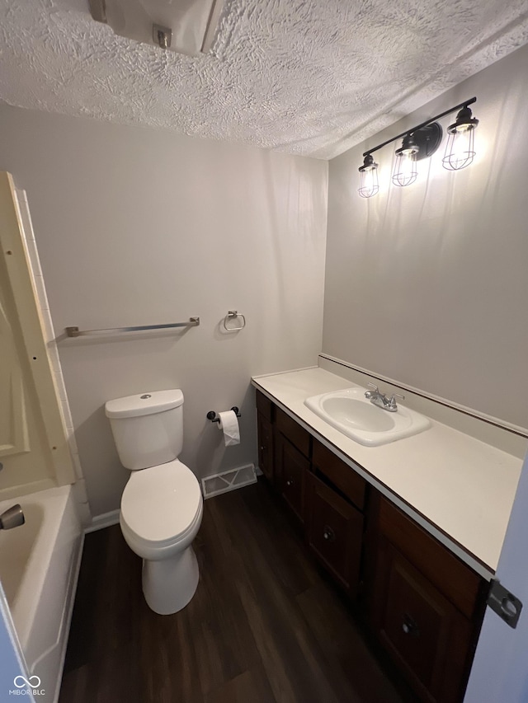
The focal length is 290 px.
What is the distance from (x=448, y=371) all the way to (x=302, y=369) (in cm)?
103

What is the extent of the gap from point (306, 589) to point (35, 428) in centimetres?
163

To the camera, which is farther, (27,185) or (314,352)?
(314,352)

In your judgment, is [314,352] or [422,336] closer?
[422,336]

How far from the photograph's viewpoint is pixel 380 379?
172 centimetres

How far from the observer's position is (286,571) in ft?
5.12

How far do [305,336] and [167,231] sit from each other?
1.16 metres

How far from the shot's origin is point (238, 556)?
1.65 m

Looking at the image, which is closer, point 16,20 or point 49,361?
point 16,20

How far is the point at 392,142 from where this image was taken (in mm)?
1492

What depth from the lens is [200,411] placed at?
1969 millimetres

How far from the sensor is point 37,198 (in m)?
1.38

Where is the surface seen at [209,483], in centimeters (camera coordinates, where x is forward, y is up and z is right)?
(211, -96, -40)

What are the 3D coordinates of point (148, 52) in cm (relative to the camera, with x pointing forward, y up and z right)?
(102, 104, -40)

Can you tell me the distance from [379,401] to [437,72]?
1448mm

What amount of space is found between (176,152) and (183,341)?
104 centimetres

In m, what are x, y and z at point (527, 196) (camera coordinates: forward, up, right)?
(1.05, 0.56, 0.95)

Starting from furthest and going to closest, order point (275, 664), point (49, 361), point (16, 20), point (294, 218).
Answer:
point (294, 218)
point (49, 361)
point (275, 664)
point (16, 20)

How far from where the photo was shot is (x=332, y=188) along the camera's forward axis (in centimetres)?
194

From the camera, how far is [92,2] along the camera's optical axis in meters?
0.81

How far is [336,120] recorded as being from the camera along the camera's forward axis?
1.47m

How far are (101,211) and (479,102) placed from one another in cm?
174

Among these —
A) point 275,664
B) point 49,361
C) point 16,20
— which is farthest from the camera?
point 49,361
